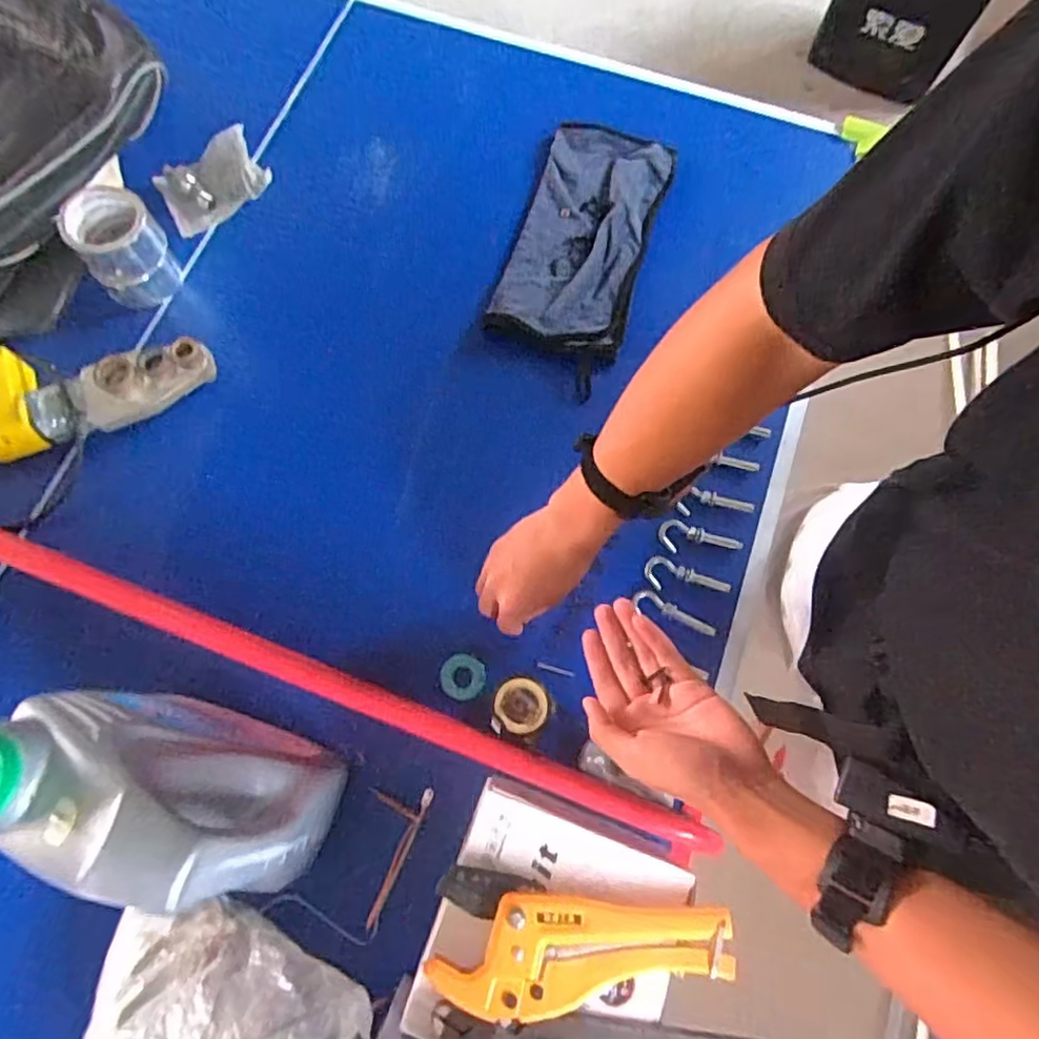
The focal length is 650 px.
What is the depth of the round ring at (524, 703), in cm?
62.6
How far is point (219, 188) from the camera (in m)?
0.806
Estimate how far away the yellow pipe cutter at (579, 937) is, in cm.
47.0
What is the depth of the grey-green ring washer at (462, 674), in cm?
65.8
